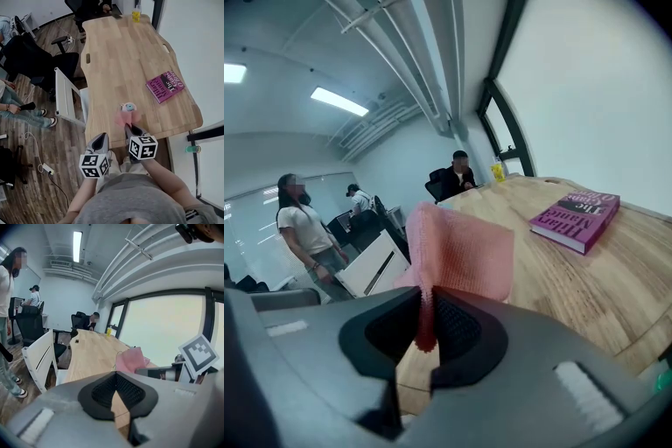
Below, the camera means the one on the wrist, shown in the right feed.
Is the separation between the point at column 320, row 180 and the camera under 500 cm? Yes.
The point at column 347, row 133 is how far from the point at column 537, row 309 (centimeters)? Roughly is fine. 418 cm.
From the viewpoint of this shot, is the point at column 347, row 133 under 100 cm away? No.
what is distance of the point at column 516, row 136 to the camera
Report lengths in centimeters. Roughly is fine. 119 cm.
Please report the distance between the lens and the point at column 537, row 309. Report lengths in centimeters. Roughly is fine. 17 cm.
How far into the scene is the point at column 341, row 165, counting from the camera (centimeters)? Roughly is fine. 279 cm.
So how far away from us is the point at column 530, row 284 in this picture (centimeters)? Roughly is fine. 21 cm.
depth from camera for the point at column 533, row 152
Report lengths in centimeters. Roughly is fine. 115 cm.
